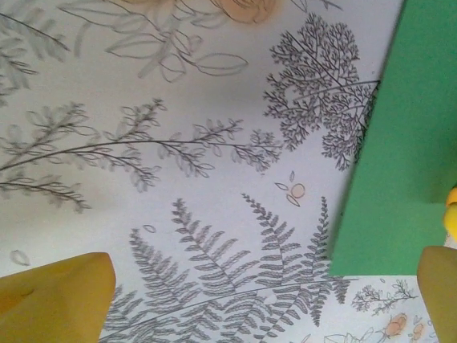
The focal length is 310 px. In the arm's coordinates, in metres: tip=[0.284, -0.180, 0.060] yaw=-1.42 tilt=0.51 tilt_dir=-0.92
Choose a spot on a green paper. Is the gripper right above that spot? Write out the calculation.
Green paper: pixel (451, 55)
Spot straight below the gripper: (216, 211)
Offset right in the image ≈ 0.137 m
Offset up in the image ≈ 0.067 m
Image right, in the arm's axes = (cos(yaw), sin(yaw)) = (cos(-1.42), sin(-1.42)) = (0.150, -0.989)
Image up, in the arm's axes = (-sin(yaw), cos(yaw)) = (0.989, 0.150)
Move = offset right * image right + offset up * image up = 0.137 * (0.150, -0.989) + 0.067 * (0.989, 0.150) = (0.087, -0.125) m
New position = tip + move = (0.284, -0.180) + (0.087, -0.125) = (0.371, -0.305) m
Length of the move = sqrt(0.087^2 + (-0.125)^2) = 0.152 m
Lined up (within 0.02 m)? 0.152 >= 0.02, so no
